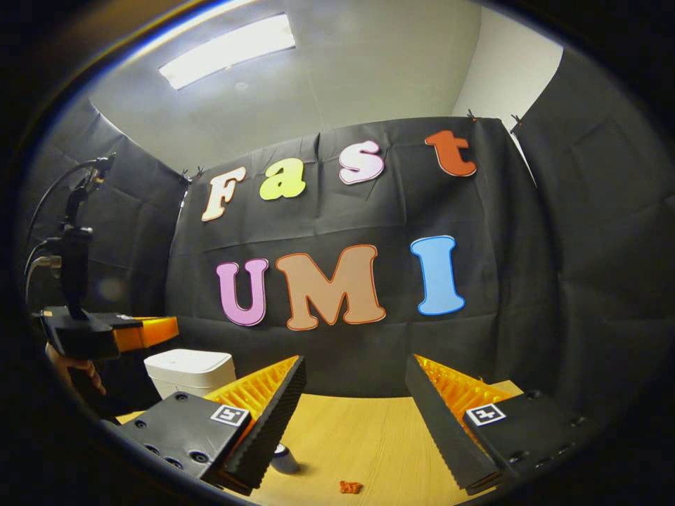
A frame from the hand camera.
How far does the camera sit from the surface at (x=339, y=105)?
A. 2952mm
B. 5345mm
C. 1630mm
C
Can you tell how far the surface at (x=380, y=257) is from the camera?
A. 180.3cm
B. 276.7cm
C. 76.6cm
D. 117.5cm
C
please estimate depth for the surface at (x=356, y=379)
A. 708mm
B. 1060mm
A
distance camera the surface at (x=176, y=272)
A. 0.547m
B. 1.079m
B
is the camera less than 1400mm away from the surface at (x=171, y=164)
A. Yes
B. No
B
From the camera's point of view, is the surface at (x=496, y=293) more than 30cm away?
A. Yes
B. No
A
